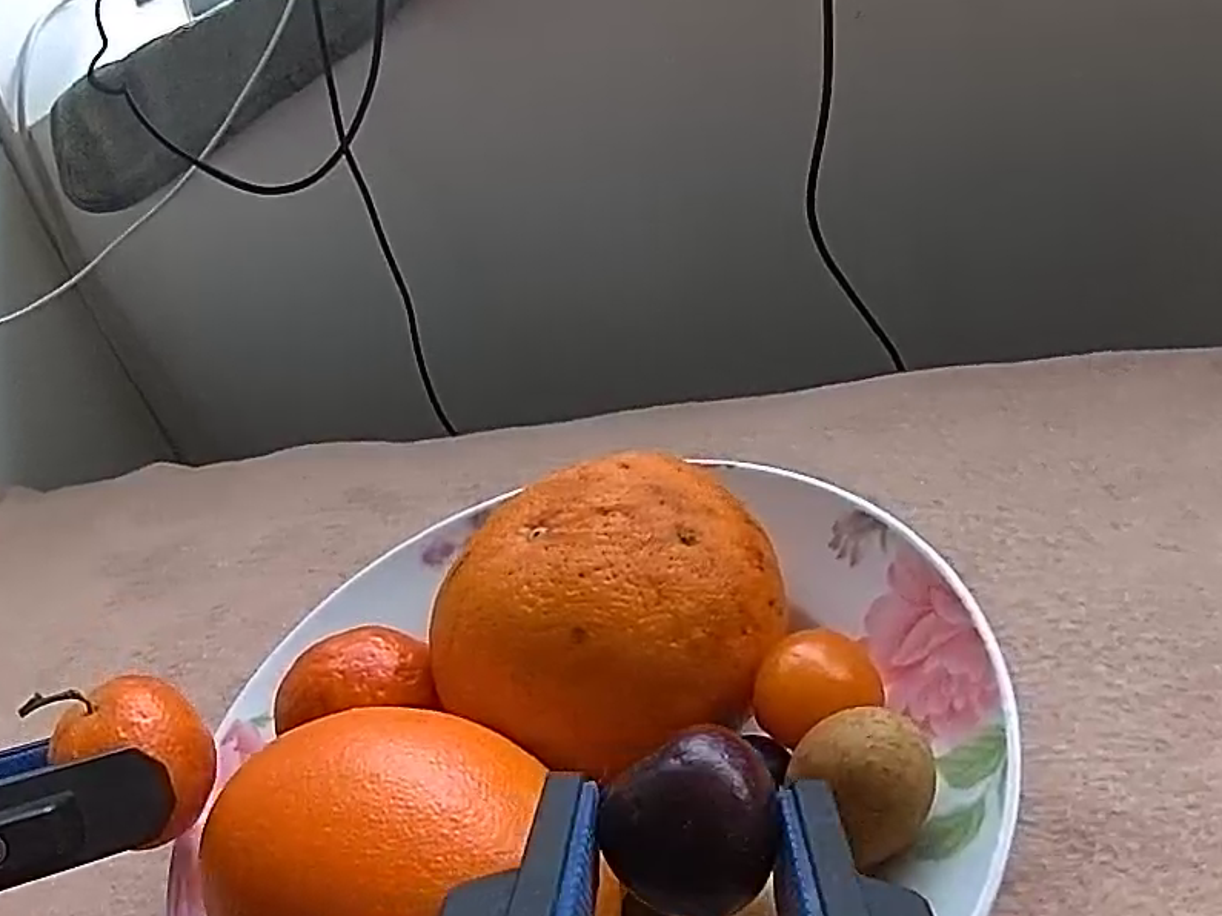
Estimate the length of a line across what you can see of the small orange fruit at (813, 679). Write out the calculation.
Real size ≈ 2.3 cm
Edges: (752, 709), (867, 654)
Apparent size = √((867 - 752)² + (709 - 654)²) = 127 px
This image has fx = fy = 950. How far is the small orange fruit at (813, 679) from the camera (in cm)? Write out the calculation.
Depth = focal length × real size / apparent size = 950 × 2.3 / 127 = 17.2 cm
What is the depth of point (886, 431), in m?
0.275
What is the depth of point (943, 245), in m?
0.386
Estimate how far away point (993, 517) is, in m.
0.235
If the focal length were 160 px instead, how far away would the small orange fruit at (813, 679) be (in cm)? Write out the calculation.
Depth = focal length × real size / apparent size = 160 × 2.3 / 127 = 2.9 cm
